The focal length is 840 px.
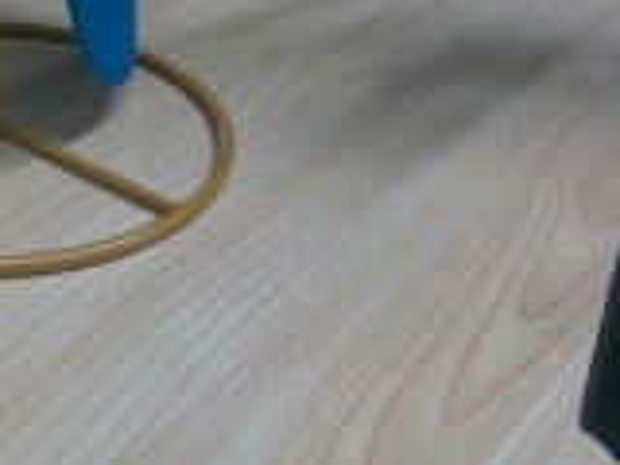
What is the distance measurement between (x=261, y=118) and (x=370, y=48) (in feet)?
0.300

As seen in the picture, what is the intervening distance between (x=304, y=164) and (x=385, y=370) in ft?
0.305

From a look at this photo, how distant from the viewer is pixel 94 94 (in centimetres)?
29.5

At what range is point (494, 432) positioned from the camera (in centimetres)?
20.1

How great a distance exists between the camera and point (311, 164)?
28.3 centimetres

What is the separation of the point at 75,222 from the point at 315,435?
92 millimetres

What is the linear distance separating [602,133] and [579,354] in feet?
0.450

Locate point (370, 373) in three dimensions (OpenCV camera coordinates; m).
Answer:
(0.013, 0.033, 0.206)

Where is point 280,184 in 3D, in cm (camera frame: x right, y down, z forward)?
(-1.0, -1.5, 27.0)

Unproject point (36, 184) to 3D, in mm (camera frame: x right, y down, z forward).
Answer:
(-81, -15, 241)

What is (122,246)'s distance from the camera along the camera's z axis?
0.221 meters

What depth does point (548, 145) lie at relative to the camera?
32.7cm

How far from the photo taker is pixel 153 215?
0.787ft

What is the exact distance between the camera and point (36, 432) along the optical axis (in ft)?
0.551

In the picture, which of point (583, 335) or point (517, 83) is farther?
point (517, 83)

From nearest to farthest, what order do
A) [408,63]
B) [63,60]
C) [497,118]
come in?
1. [63,60]
2. [497,118]
3. [408,63]

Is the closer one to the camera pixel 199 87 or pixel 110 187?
pixel 110 187

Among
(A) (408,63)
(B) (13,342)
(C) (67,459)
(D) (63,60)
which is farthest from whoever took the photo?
(A) (408,63)

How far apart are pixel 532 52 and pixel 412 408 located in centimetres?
24.7

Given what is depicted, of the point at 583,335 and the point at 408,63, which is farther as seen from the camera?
the point at 408,63

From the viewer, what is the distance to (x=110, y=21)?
238 mm

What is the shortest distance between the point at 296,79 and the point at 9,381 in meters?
0.193

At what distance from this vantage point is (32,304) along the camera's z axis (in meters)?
0.199
